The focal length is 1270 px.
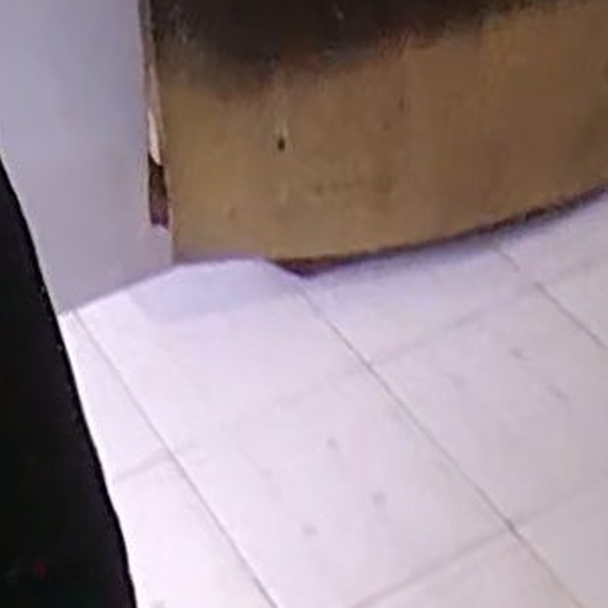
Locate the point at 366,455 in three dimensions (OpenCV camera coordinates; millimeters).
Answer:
(79, 194, 1678)

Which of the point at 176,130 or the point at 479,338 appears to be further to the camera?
the point at 479,338

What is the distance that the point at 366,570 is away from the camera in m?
1.61

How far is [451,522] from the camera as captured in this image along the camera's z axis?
160.7 cm

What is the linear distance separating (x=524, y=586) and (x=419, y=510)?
150 millimetres

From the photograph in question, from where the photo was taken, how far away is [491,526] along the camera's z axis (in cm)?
161.9

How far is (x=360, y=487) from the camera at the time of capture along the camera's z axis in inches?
65.23

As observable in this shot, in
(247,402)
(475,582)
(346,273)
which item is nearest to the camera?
(475,582)

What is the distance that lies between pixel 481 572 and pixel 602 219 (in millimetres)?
642

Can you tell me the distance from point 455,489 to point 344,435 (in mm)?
159

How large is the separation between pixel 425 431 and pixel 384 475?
0.292ft

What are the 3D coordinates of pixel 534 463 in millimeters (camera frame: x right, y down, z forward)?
(294, 202, 1690)

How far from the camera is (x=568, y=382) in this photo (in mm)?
1790

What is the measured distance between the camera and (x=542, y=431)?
5.678 ft

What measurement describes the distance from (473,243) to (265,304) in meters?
0.38

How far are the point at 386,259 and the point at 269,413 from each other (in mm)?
357

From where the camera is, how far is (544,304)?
1922 mm

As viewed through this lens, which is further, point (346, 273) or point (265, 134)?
point (346, 273)

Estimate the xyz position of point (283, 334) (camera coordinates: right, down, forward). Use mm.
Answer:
(-29, 42, 1797)

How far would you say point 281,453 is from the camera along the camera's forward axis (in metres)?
1.71

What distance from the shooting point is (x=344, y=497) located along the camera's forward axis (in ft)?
5.42

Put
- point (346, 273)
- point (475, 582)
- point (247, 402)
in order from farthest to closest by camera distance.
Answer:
point (346, 273), point (247, 402), point (475, 582)

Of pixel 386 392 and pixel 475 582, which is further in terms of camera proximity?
pixel 386 392
